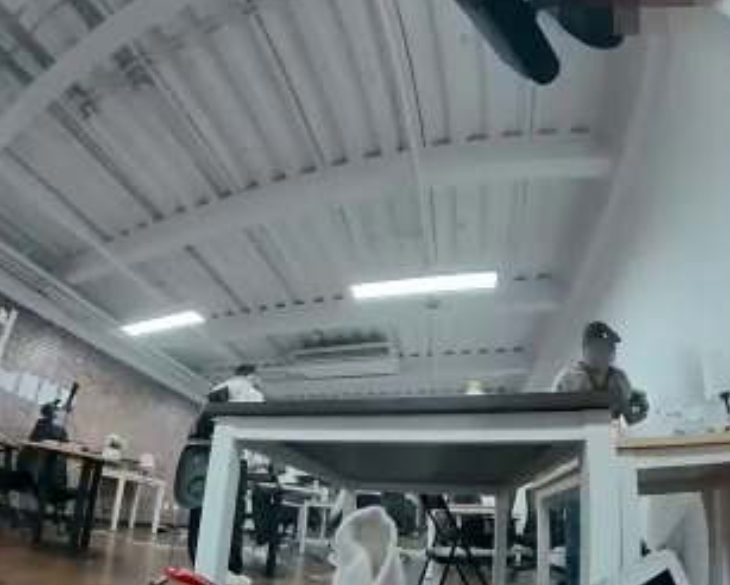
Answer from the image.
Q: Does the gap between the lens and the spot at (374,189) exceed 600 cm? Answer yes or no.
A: No
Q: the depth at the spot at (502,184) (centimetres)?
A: Roughly 288.9 cm
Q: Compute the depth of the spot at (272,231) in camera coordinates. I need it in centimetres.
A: Roughly 334.7 cm
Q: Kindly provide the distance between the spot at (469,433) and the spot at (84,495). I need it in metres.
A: Roughly 2.628 m
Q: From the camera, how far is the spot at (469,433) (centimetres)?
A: Roughly 57.0 cm
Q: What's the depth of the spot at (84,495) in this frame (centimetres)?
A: Roughly 171.4 cm
